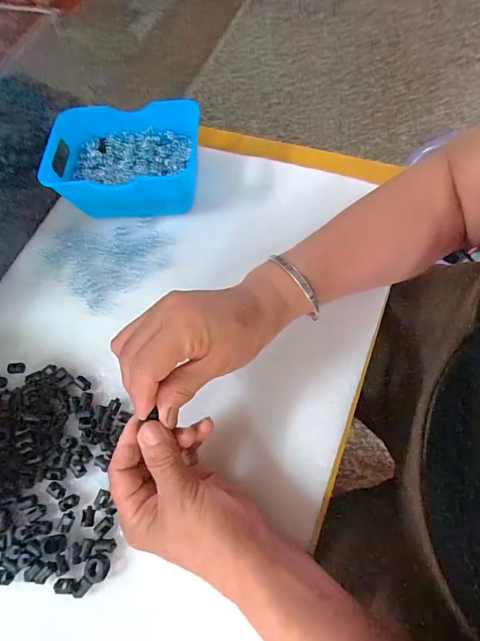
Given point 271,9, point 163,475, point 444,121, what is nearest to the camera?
point 163,475

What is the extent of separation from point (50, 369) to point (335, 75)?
1.20m

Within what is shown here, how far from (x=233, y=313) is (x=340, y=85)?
3.803 ft

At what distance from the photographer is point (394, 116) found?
1.11 meters

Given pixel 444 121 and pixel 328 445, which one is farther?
pixel 444 121

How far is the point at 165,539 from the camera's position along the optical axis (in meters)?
0.24

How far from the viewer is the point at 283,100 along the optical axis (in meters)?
1.18

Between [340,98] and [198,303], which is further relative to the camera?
[340,98]

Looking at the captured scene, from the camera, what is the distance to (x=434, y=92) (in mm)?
1123

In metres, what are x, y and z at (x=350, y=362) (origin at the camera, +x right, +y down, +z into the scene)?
(0.097, 0.037, 0.342)

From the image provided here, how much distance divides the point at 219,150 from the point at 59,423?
1.085 feet

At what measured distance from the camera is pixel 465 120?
1.07 meters

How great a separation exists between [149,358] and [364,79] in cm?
123.3

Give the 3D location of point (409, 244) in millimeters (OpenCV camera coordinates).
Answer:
(137, -62, 316)

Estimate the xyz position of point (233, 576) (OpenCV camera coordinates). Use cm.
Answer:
(-0.4, 15.6, 23.8)

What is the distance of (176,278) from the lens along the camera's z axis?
391 millimetres

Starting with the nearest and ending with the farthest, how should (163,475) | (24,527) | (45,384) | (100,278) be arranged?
1. (163,475)
2. (24,527)
3. (45,384)
4. (100,278)

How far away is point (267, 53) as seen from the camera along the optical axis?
124.6 centimetres

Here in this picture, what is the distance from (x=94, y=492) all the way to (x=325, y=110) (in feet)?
3.77

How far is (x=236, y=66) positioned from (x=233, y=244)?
105.1cm

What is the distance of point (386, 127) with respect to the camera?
110.0 cm

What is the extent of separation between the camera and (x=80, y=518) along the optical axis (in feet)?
1.00
